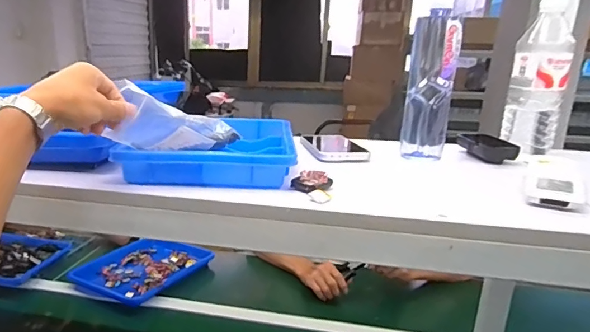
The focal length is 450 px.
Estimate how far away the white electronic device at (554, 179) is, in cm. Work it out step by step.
Opposite edges: (522, 185), (585, 185)
True size ≈ 7.1 cm
Size in the image = 585 - 522 = 63 px
Depth = focal length × true size / size in the image = 450 × 7.1 / 63 = 50.7 cm
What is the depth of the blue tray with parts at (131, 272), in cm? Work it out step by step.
Opposite edges: (66, 278), (214, 253)
True size ≈ 38.7 cm
Size in the image = √((214 - 66)² + (278 - 253)²) = 150 px
Depth = focal length × true size / size in the image = 450 × 38.7 / 150 = 116.1 cm
